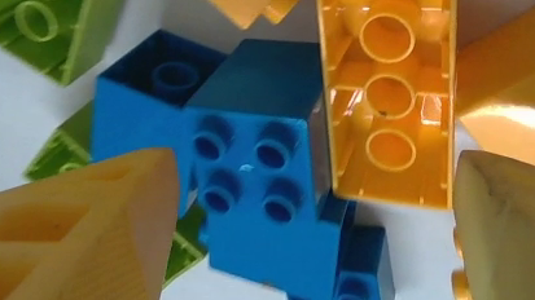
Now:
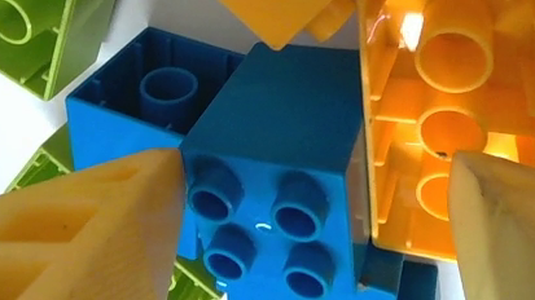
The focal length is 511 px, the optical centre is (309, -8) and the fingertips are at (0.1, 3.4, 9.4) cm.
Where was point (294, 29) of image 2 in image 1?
[256, 13]
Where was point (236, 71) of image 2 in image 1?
[227, 59]
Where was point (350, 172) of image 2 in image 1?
[312, 120]
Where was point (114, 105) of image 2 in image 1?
[134, 85]
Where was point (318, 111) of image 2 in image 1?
[285, 83]
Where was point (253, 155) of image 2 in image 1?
[240, 110]
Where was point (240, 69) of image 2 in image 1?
[229, 58]
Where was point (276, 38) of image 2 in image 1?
[244, 20]
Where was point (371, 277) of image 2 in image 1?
[327, 215]
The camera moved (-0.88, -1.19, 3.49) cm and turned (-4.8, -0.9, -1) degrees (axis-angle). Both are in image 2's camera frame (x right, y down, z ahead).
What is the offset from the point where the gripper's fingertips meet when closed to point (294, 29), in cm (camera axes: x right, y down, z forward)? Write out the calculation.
Match in image 1: (256, 13)
Lens distortion: small
With the camera's turn undone = (256, 13) rotated by (4.8, 0.9, 1) degrees = (264, -31)
Disparity in y = -31 − 29 = -60 px
Pixels from centre = -31 − (-8) = -23 px
Depth = (focal length × move down − pixels from centre × move ahead) ÷ disparity = (511 × (-1.19) − (-23) × 3.49) ÷ (-60) = (-608.09 − (-80.27)) ÷ (-60) = -527.82 ÷ (-60) = 8.8 cm
Right of the camera = (x − centre x) × depth ÷ focal length = (294 − 309) × 8.8 ÷ 511 = -0.3 cm
Down from the camera = (y − centre y) × depth ÷ focal length = (29 − (-8)) × 8.8 ÷ 511 = 0.6 cm
Offset = (right, down, depth) − fingertips = (-0.3, 0.6, 8.8) − (0.1, 3.4, 9.4) = (-0.4, -2.8, -0.6) cm
Between the fingers? no
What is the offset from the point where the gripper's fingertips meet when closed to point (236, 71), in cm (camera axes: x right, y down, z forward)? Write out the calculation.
Match in image 1: (227, 59)
Lens distortion: small
With the camera's turn undone = (227, 59) rotated by (4.8, 0.9, 1) degrees = (235, 14)
Disparity in y = 14 − 71 = -57 px
Pixels from centre = 14 − (-8) = 22 px
Depth = (focal length × move down − pixels from centre × move ahead) ÷ disparity = (511 × (-1.19) − 22 × 3.49) ÷ (-57) = (-608.09 − 76.78) ÷ (-57) = -684.87 ÷ (-57) = 12.0 cm
Right of the camera = (x − centre x) × depth ÷ focal length = (236 − 309) × 12.0 ÷ 511 = -1.7 cm
Down from the camera = (y − centre y) × depth ÷ focal length = (71 − (-8)) × 12.0 ÷ 511 = 1.9 cm
Offset = (right, down, depth) − fingertips = (-1.7, 1.9, 12.0) − (0.1, 3.4, 9.4) = (-1.8, -1.5, 2.6) cm
Between the fingers? no
